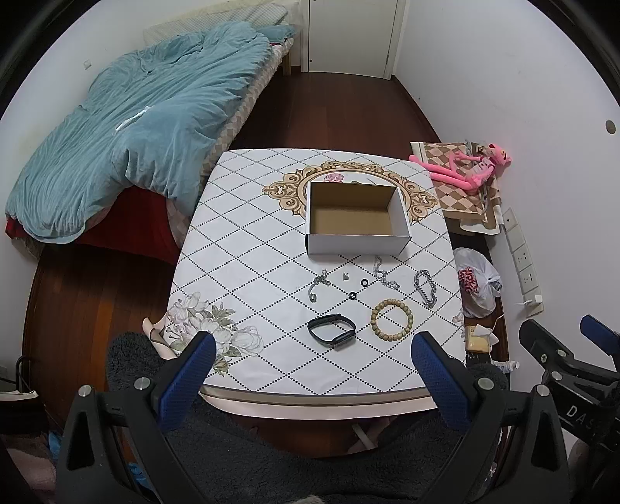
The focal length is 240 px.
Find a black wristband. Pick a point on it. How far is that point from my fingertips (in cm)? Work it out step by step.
Where the fingertips would meet: pixel (311, 325), depth ≈ 13.1 cm
Black wristband: pixel (326, 319), depth ≈ 37.9 cm
Forward = object depth - fingertip depth = 37.9 - 13.1 = 24.8 cm
Right of the fingertips ≈ 2.3 cm
Down from the fingertips ≈ 5.5 cm
Total distance = √(forward² + right² + down²) = √(24.8² + 2.3² + 5.5²) = 25.5 cm
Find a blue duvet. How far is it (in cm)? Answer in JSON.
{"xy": [192, 81], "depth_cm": 59.0}
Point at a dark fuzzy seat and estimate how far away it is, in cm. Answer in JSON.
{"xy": [218, 443], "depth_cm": 24.9}
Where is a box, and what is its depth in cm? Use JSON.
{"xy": [347, 217], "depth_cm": 47.9}
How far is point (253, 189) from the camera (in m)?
0.511
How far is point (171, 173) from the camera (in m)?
0.428
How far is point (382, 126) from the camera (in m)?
1.388
